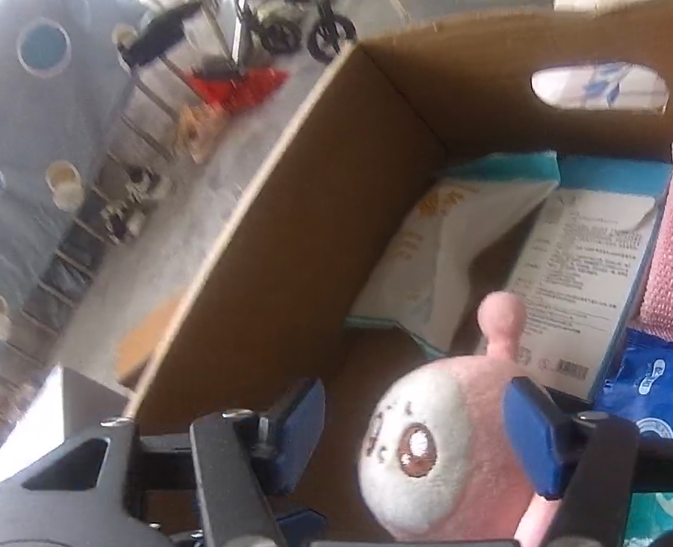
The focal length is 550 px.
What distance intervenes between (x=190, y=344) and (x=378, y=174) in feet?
0.545

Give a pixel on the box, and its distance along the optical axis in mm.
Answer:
[272, 223], 336 mm

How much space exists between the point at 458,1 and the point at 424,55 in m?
1.416

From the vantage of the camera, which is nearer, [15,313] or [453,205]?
[453,205]

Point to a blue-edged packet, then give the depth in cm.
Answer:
(597,260), 26.2 cm

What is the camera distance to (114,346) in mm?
1789

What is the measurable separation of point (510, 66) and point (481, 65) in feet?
0.065

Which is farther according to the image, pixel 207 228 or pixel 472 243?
pixel 207 228

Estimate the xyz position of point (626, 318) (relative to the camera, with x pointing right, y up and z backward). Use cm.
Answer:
(13.6, -2.2, -23.6)

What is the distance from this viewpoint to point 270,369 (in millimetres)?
344

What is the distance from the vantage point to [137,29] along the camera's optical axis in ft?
6.757

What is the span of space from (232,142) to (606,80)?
175.3 cm

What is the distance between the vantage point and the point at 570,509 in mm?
63

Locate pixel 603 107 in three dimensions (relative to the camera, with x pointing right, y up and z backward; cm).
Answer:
(14.8, 9.4, -27.7)

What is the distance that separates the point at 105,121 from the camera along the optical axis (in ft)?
6.899

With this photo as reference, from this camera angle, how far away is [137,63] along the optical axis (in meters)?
1.756

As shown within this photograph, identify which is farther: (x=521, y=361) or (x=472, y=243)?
(x=472, y=243)

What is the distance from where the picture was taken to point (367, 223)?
37.3 centimetres

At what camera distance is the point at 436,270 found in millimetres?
317
